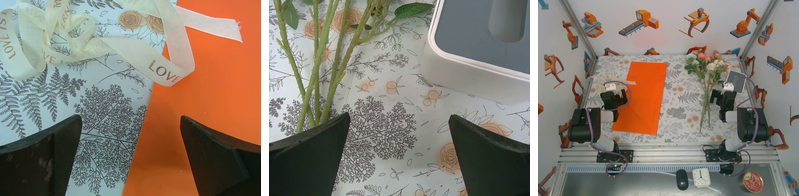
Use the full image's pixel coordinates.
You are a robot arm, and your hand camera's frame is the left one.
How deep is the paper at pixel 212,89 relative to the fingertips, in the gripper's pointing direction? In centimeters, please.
3.8 centimetres.
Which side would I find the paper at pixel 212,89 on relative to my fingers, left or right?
It's right for the paper at pixel 212,89.
